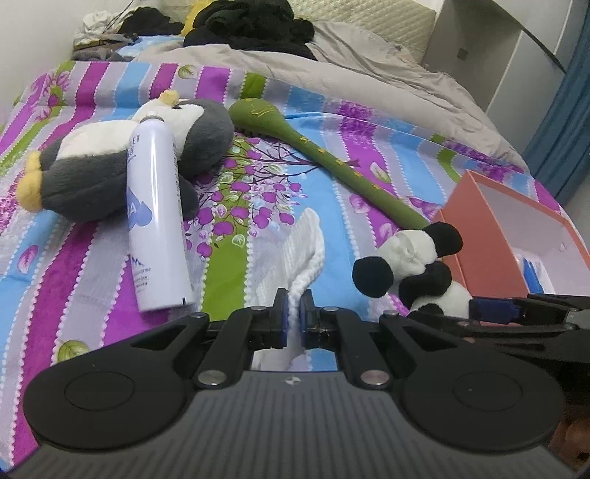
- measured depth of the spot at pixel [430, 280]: 18 centimetres
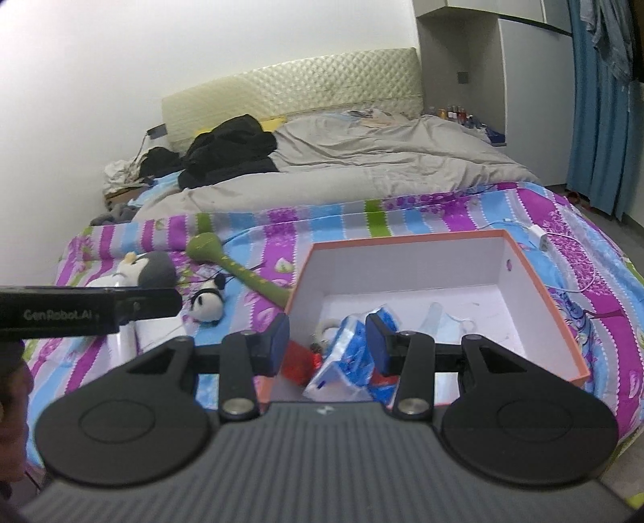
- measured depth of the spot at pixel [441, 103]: 184 centimetres
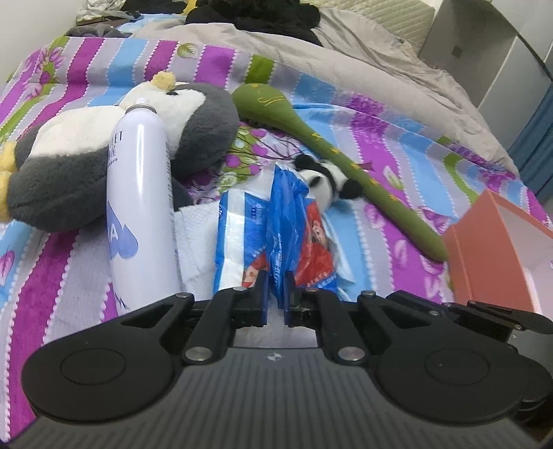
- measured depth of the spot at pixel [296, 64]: 46 centimetres
